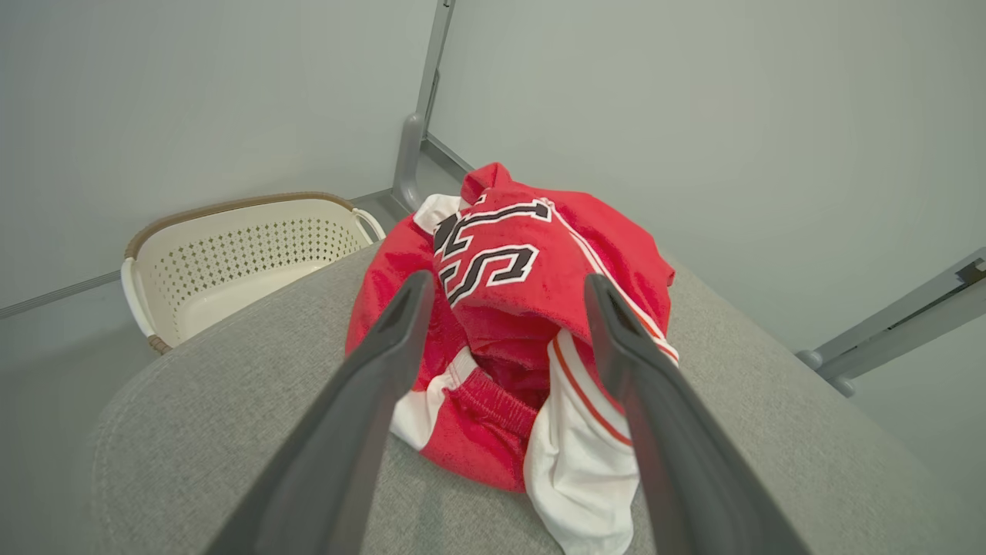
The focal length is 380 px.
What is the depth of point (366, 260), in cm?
30.9
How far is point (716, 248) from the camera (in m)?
0.670
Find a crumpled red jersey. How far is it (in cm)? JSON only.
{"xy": [531, 254], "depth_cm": 17.4}
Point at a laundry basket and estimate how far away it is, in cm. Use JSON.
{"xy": [254, 247], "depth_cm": 60.2}
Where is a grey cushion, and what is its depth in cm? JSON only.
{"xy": [193, 432], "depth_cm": 19.3}
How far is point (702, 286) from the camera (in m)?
0.409
